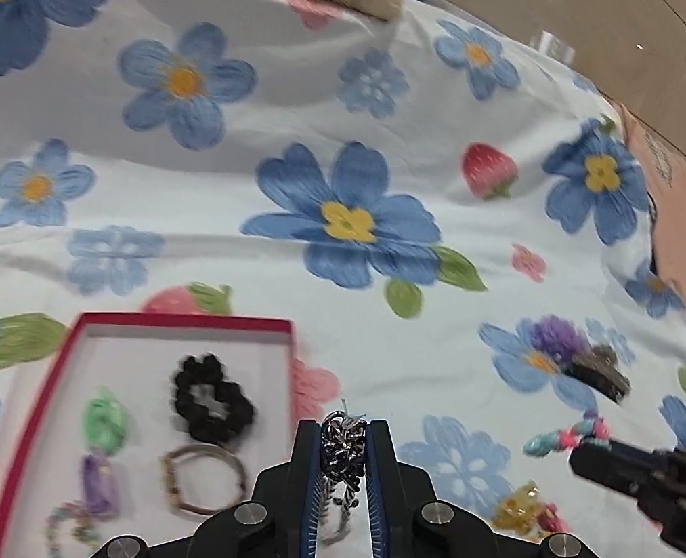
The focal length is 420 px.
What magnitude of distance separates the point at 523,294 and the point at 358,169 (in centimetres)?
30.9

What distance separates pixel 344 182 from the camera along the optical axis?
60.7 centimetres

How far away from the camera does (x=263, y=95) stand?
527mm

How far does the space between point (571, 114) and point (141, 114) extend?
747mm

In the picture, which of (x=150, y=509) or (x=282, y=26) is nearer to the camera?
(x=150, y=509)

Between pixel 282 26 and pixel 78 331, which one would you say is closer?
pixel 78 331

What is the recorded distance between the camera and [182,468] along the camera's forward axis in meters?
0.266

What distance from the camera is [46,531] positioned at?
0.627ft

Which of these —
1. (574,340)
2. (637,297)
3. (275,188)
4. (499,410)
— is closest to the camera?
(499,410)

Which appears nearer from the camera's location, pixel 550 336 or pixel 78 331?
pixel 78 331

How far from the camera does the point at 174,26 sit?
431mm

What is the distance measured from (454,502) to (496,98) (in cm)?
63.6

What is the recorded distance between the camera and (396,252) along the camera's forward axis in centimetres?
54.2

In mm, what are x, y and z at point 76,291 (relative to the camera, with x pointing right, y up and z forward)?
(-287, -5, 386)

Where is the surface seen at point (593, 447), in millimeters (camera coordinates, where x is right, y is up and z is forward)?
(125, -80, 168)

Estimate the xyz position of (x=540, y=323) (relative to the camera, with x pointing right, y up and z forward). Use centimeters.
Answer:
(25.7, -5.2, 50.1)

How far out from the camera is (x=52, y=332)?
0.338 metres

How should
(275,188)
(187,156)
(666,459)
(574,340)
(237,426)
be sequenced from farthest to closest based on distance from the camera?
(275,188) > (187,156) > (574,340) > (237,426) > (666,459)

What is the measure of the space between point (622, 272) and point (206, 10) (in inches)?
31.30

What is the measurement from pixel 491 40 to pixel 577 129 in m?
0.237

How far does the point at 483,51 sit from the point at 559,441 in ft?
2.201

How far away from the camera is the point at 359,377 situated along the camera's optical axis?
1.226ft

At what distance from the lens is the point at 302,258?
0.495m
